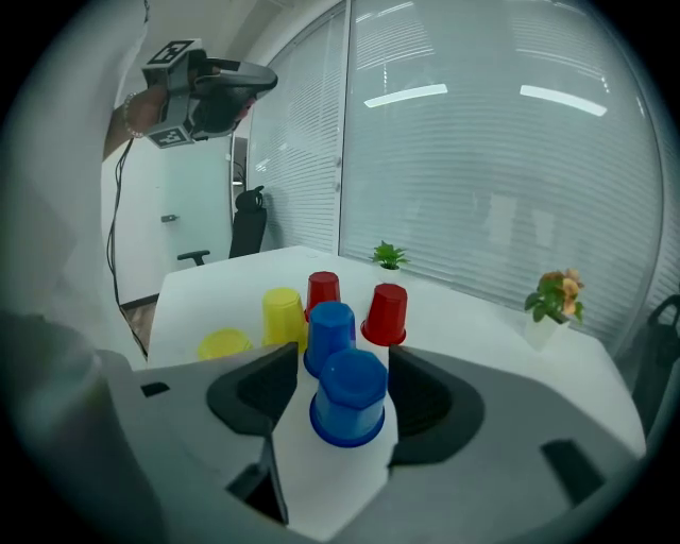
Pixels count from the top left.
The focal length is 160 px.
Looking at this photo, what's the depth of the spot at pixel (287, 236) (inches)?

36.4 in.

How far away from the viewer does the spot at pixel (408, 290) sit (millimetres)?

381 mm.

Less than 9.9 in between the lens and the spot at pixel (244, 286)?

No.

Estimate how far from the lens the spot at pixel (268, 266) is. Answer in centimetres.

50.3 cm.

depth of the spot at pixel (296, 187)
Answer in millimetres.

761 mm.

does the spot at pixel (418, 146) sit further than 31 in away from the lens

No.

